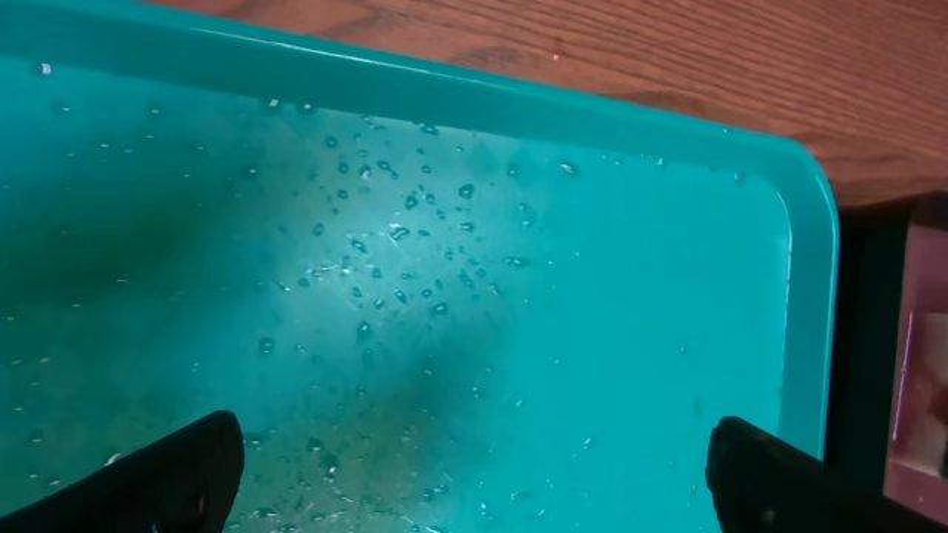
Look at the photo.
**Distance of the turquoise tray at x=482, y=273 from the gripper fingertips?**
0.091 metres

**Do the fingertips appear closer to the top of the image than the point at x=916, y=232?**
no

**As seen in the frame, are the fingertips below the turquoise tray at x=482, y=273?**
yes

